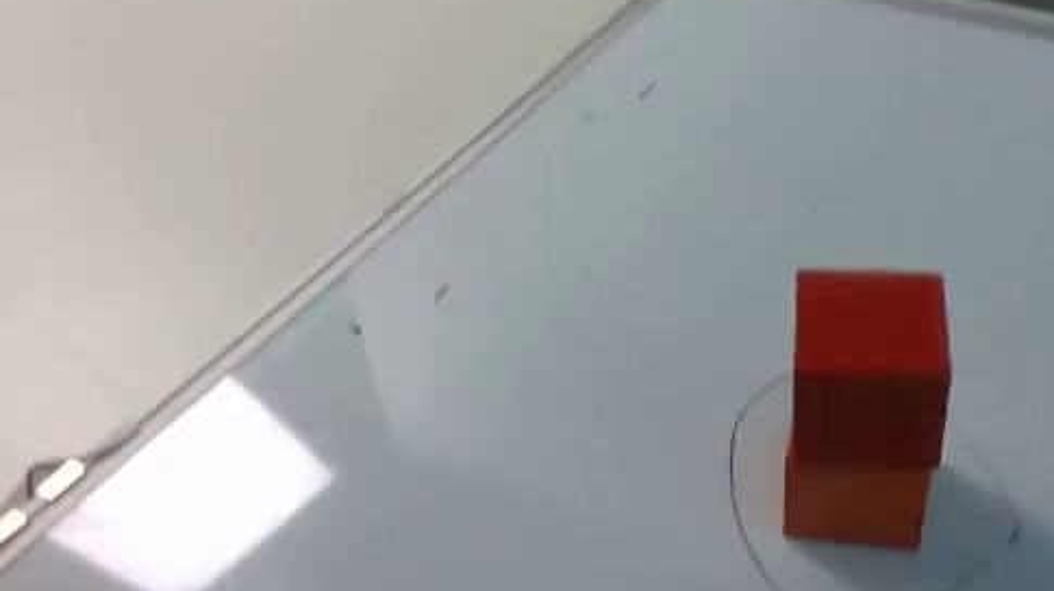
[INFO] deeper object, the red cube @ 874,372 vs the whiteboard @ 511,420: The whiteboard.
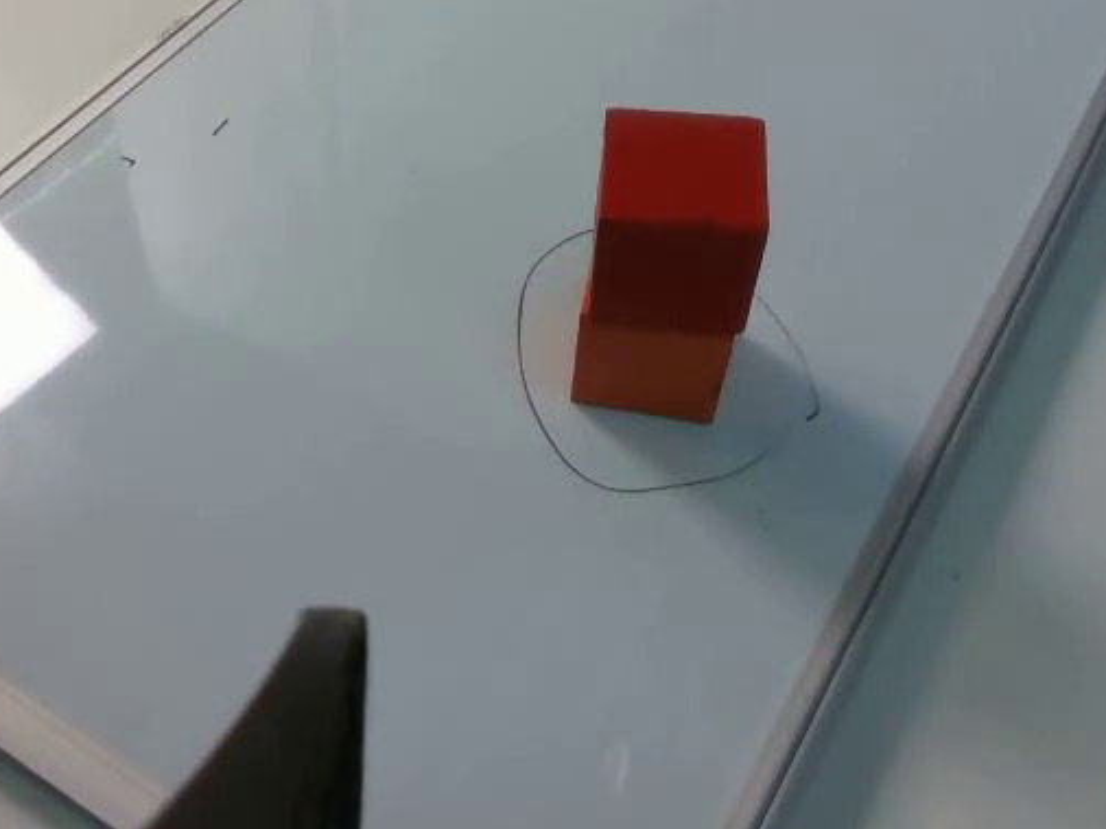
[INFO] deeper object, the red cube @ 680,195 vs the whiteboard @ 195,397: The whiteboard.
